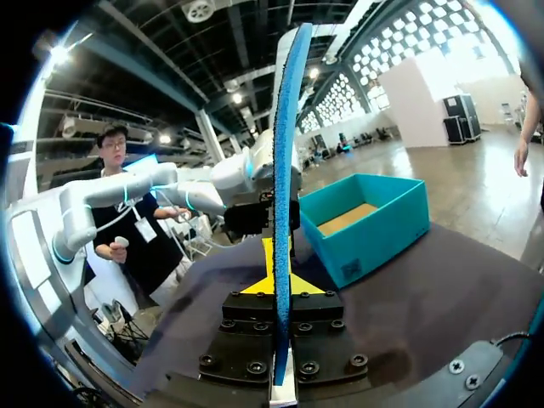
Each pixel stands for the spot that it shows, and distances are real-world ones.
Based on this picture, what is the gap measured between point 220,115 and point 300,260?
8464 mm

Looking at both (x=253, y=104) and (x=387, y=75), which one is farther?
(x=253, y=104)

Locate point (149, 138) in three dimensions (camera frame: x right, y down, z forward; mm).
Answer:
(-5457, -2871, 5296)

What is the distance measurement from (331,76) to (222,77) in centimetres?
503.2

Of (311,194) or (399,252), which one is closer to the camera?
(399,252)

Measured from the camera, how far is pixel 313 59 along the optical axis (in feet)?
17.407

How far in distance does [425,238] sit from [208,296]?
69.4cm

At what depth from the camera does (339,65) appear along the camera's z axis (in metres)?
5.662

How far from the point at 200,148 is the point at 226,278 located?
26.937ft

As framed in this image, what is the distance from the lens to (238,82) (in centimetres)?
530.4

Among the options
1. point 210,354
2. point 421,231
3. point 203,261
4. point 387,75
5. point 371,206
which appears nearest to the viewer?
point 210,354

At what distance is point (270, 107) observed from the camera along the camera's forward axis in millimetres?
7365

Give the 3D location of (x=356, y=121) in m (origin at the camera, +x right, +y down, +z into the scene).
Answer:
(3.185, -3.871, 6.745)

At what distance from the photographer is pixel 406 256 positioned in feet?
1.122

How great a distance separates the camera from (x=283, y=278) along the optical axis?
77 mm

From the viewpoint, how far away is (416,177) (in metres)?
2.598

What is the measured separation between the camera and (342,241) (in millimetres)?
327

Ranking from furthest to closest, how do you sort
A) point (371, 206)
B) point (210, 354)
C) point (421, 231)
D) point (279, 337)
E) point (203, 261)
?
point (203, 261)
point (371, 206)
point (421, 231)
point (279, 337)
point (210, 354)

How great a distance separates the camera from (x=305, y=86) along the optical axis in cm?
689.6

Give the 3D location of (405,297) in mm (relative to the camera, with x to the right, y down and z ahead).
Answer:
(229, 166, 250)

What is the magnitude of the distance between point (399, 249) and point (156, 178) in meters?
0.907

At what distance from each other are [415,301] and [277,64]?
22.949 feet

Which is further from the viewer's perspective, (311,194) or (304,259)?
(311,194)
